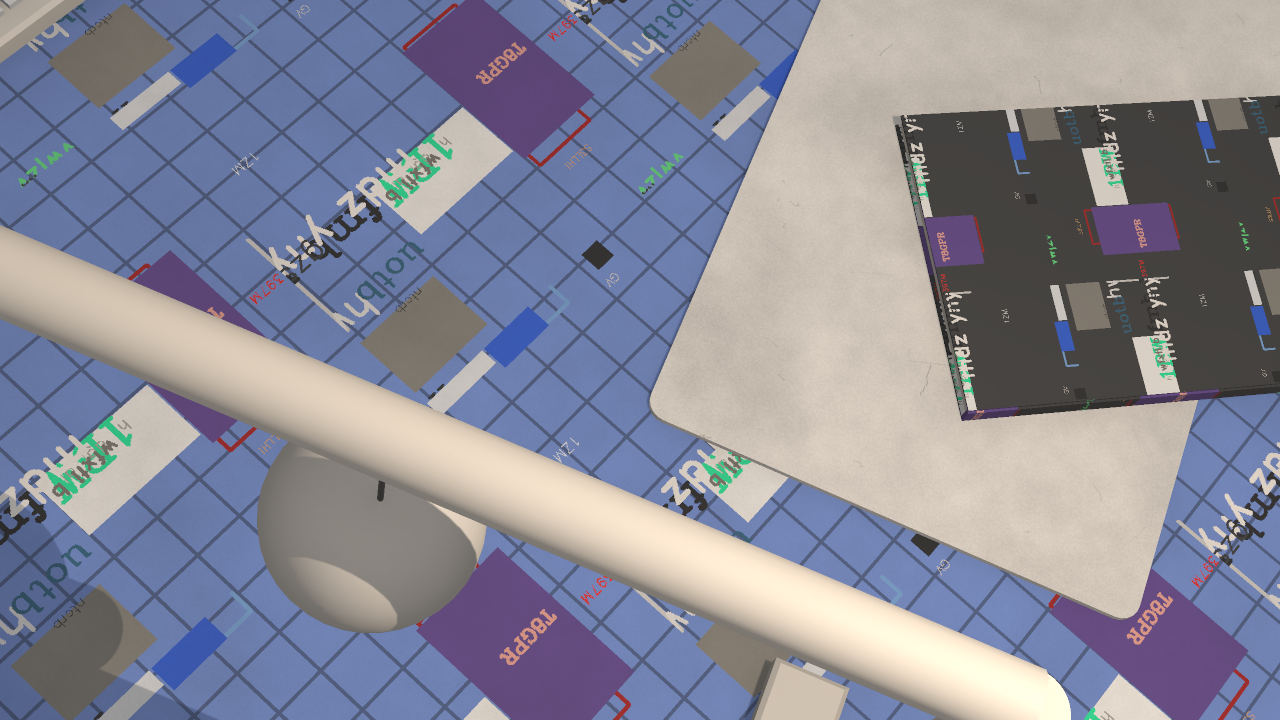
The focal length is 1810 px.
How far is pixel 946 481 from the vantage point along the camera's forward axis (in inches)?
28.89

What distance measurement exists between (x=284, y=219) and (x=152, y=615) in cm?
16.9

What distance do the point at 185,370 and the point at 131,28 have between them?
1.369 ft

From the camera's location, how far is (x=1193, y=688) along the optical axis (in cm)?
72.0

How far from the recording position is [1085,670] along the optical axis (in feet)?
2.347

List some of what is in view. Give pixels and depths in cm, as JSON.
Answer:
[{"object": "bulb", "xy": [360, 545], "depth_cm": 42.7}]

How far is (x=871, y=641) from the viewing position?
380 millimetres

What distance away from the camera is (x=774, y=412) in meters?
0.733

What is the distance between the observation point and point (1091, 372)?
753 mm

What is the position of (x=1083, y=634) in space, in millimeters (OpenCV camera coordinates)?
(176, 109, 721)

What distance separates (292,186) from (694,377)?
182 millimetres

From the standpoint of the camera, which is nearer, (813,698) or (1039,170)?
(813,698)

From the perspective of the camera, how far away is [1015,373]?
0.747 m

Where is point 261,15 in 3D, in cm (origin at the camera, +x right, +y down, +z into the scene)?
(-16.0, -14.6, 76.8)

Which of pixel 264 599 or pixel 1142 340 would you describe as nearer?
pixel 264 599

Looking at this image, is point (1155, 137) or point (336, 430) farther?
point (1155, 137)

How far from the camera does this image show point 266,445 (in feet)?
2.285

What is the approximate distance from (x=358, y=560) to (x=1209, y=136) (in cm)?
51.9
